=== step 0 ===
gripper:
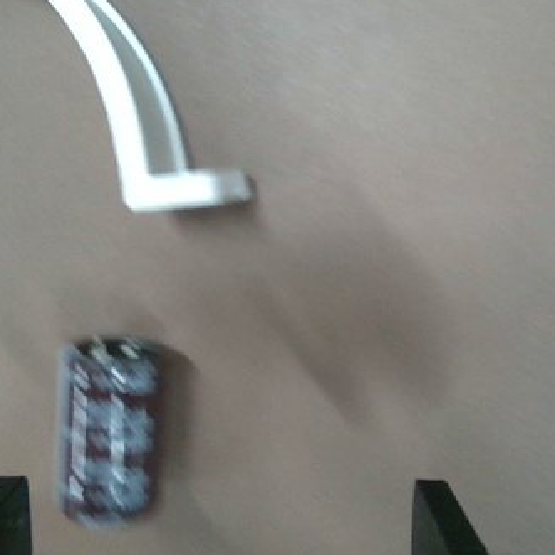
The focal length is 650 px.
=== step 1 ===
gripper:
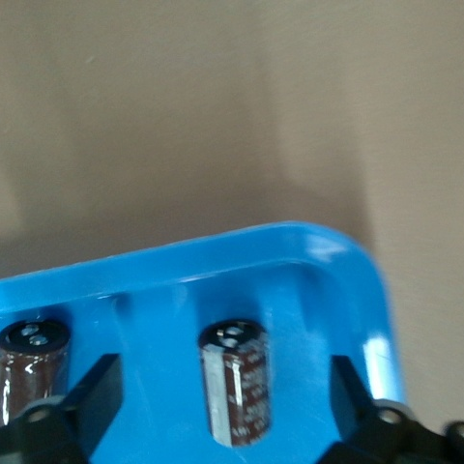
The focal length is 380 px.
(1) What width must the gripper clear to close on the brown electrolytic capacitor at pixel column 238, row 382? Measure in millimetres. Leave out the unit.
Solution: 28
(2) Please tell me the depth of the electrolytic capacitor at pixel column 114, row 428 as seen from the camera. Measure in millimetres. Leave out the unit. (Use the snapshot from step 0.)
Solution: 172
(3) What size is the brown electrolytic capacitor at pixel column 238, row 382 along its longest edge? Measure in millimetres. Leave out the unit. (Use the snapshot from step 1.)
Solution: 55
